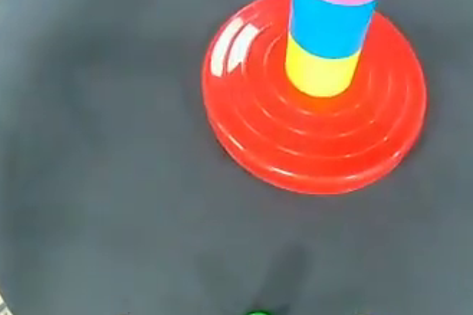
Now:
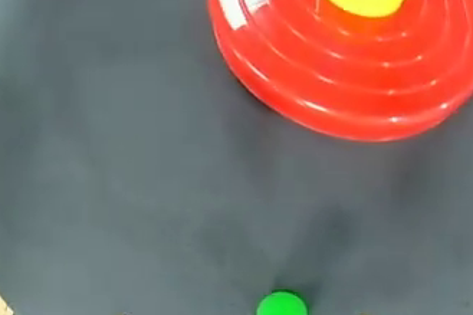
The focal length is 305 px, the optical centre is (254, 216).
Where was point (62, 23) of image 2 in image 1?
[76, 83]
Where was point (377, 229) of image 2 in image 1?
[333, 263]
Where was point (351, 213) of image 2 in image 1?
[312, 251]
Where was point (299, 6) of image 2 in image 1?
[270, 90]
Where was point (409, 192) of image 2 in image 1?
[359, 232]
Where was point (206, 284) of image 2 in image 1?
[197, 308]
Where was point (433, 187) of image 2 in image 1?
[380, 228]
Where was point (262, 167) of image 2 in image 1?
[241, 216]
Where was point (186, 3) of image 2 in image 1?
[182, 78]
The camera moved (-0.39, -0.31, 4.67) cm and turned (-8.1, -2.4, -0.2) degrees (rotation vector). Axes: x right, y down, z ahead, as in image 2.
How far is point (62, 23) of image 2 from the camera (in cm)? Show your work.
Same point in image 1: (76, 83)
Lens distortion: too large to triangulate
Depth by eye ≈ 16.9 cm
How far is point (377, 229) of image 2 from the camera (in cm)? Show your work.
Same point in image 1: (333, 263)
Lens distortion: too large to triangulate
Depth by eye ≈ 15.5 cm
